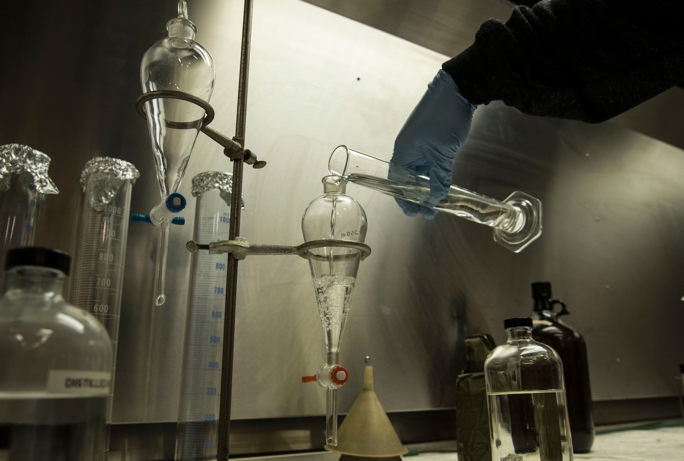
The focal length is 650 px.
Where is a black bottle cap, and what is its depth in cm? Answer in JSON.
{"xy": [38, 258], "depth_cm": 48.4}
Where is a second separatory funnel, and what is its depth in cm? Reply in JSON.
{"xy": [332, 279], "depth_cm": 70.4}
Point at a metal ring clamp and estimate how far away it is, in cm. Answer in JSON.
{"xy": [176, 96], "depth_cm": 63.9}
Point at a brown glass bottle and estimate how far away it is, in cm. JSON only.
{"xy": [570, 363], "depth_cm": 105.3}
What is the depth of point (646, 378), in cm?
139.1
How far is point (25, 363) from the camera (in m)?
0.463
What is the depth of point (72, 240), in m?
0.833
